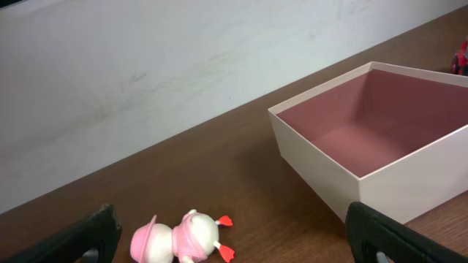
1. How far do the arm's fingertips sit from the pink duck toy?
Around 0.203 meters
